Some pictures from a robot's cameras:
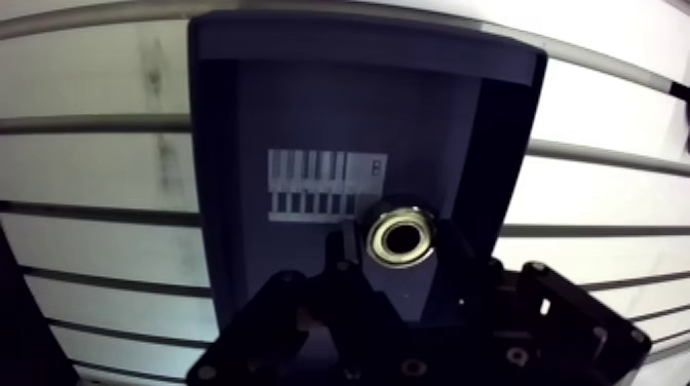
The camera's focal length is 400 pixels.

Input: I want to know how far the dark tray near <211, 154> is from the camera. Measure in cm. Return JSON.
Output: {"estimate_cm": 13.9}
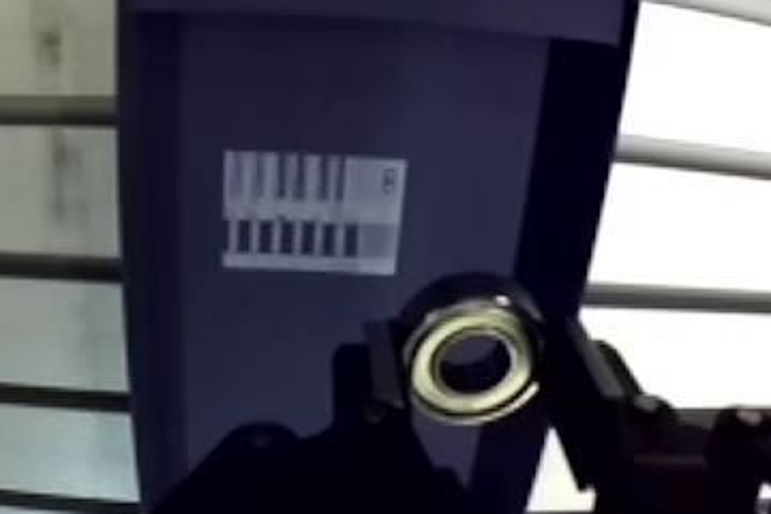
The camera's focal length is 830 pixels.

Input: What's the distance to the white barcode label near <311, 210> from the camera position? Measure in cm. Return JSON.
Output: {"estimate_cm": 23.2}
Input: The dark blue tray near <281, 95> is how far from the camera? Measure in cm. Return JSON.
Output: {"estimate_cm": 21.6}
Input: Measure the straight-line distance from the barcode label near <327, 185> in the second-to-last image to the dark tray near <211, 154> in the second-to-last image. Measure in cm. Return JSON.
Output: {"estimate_cm": 5.4}
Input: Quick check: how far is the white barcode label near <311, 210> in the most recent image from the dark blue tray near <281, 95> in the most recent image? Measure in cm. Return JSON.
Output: {"estimate_cm": 3.5}
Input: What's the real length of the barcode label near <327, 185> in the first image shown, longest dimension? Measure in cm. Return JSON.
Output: {"estimate_cm": 5.0}
